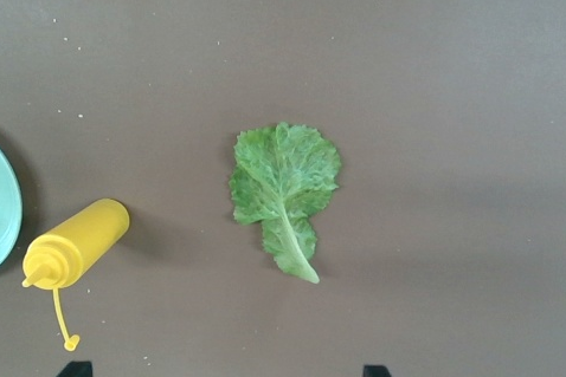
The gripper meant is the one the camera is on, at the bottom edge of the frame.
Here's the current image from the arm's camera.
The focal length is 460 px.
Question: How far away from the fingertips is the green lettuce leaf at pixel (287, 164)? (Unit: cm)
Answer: roughly 32.8 cm

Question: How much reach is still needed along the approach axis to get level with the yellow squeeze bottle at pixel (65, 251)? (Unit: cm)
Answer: roughly 20.8 cm

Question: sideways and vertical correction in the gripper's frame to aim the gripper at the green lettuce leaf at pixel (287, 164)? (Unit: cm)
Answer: 3.9 cm right, 6.9 cm up

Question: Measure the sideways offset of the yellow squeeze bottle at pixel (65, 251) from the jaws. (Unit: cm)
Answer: 14.6 cm left

